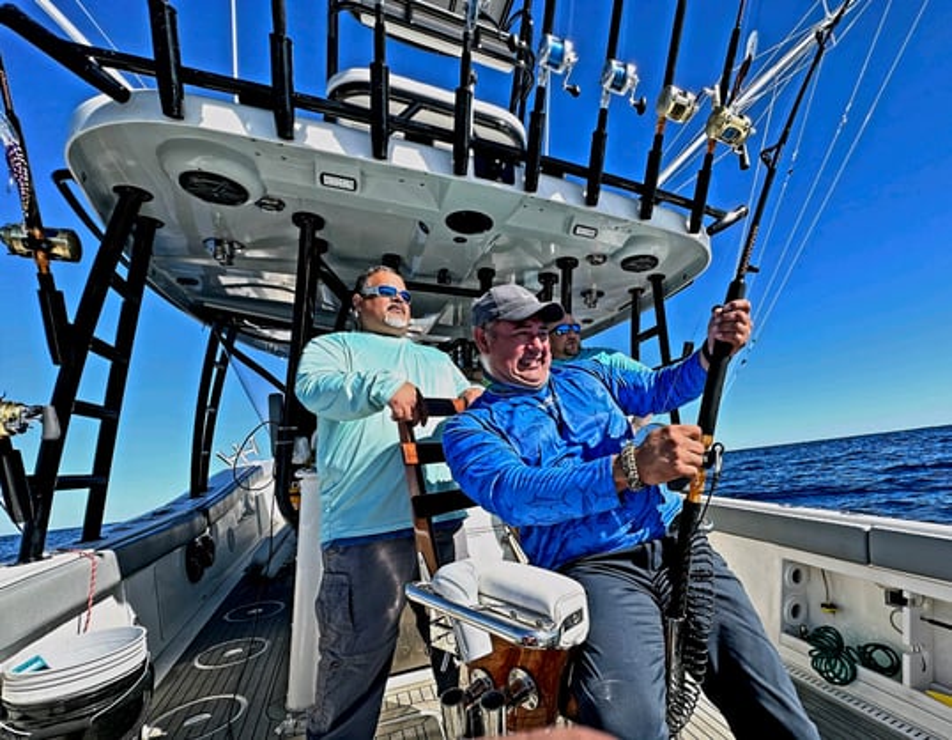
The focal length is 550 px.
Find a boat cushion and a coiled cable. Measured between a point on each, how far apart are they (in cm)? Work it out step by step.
Boat cushion: pixel (515, 595), depth ≈ 103.5 cm
Coiled cable: pixel (848, 657), depth ≈ 199.0 cm
Gap across the image ≈ 141.1 cm
Depth gap = 199.0 − 103.5 = 95.5 cm
Total distance = √(gap across the image² + depth gap²) = √(141.1² + 95.5²) = 170.4 cm
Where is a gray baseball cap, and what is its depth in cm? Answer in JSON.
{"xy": [514, 305], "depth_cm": 135.8}
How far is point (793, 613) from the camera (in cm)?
225.9
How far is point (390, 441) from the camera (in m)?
1.623
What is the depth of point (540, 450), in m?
1.279
